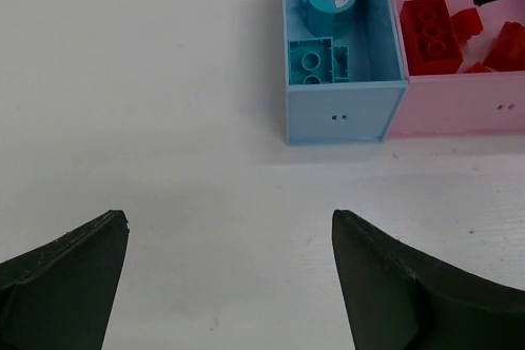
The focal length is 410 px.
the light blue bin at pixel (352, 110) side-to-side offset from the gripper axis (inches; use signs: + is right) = +3.1
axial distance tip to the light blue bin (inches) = 4.9
